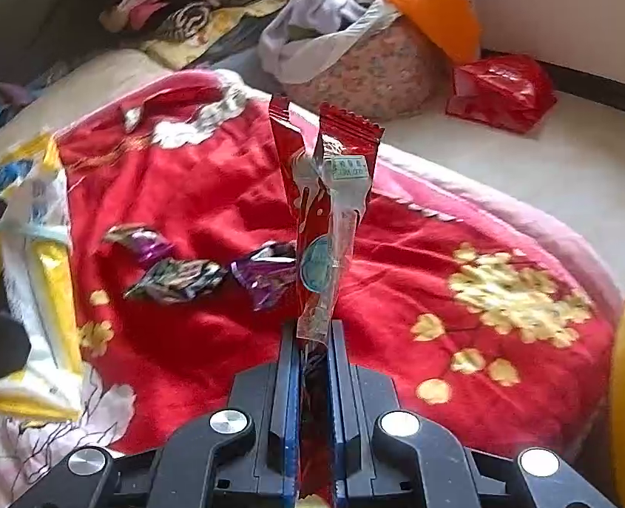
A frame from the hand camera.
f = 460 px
[request] Checking: how far is the red wrapper at pixel 327,209 from the surface at 613,240?
[reply] 40.3 inches
[request] For this image, determine the depth of the red bag at pixel 501,91.
[reply] 49.2 inches
[request] Depth estimate for the orange bag at pixel 429,3, please.
[reply] 48.7 inches
